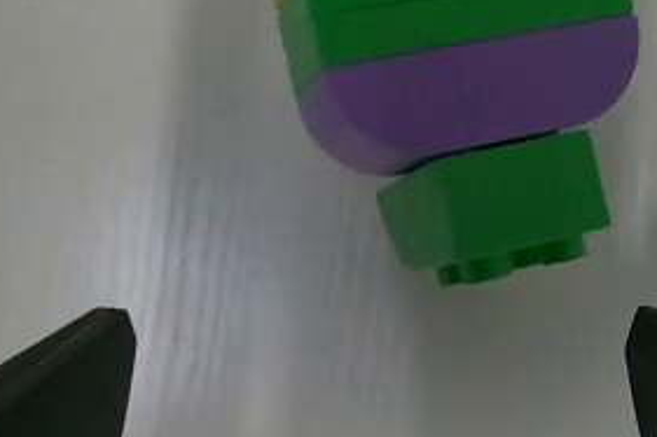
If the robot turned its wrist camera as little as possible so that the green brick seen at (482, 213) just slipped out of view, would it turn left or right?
left
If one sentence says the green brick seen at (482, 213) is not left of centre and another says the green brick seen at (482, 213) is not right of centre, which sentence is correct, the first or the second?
the first
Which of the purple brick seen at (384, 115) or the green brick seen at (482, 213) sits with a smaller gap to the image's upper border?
the purple brick
